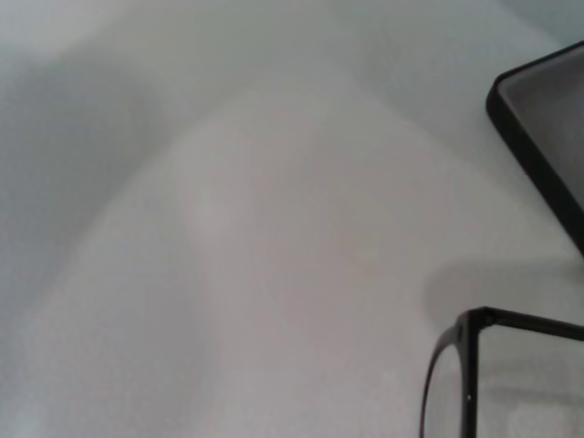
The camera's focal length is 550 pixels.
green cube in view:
No
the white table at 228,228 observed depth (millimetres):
206
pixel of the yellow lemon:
Can't see any yellow lemon
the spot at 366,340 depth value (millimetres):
194
